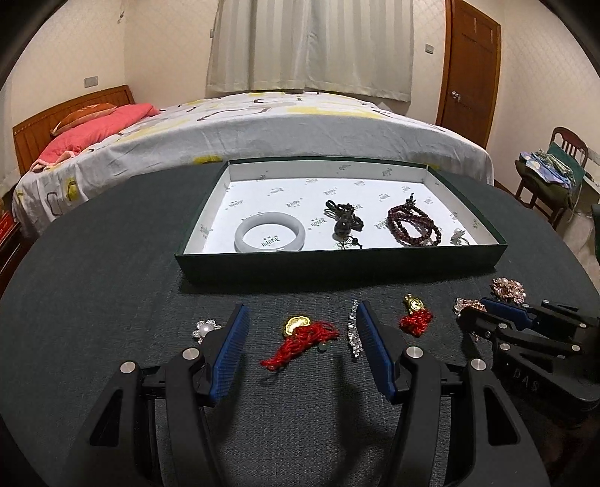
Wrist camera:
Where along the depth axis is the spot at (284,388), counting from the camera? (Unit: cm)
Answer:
12.2 centimeters
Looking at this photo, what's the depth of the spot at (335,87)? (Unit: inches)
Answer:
56.6 inches
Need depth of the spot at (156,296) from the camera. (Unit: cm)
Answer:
16.9 centimeters
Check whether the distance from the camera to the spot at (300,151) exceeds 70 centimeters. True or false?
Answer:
False
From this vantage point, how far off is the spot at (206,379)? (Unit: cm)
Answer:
6.5 centimeters
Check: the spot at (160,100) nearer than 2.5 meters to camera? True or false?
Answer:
True
